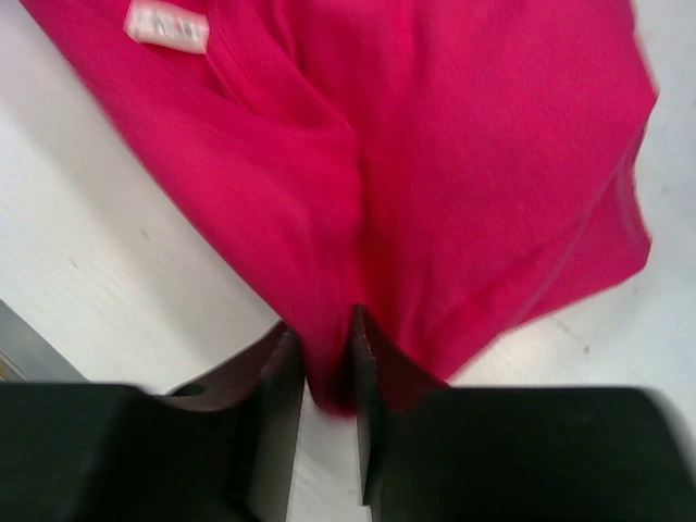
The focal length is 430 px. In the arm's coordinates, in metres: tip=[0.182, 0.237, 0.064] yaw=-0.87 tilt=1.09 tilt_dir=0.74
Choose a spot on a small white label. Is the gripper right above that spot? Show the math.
Small white label: pixel (163, 24)
Where the gripper would land: (341, 323)
Error right in the image ≈ -0.077 m
Error up in the image ≈ 0.129 m
Image right, in the arm's axes = (cos(yaw), sin(yaw)) = (cos(-0.87), sin(-0.87)) = (0.645, -0.764)
Image up, in the arm's axes = (-sin(yaw), cos(yaw)) = (0.764, 0.645)
Move = error right × image right + error up × image up = -0.077 × (0.645, -0.764) + 0.129 × (0.764, 0.645) = (0.049, 0.142) m
Target = tip + move = (0.182, 0.237) + (0.049, 0.142) = (0.231, 0.379) m
Length of the move = √(0.049² + 0.142²) = 0.150 m
Lined up (within 0.02 m)? 0.150 ≥ 0.02, so no
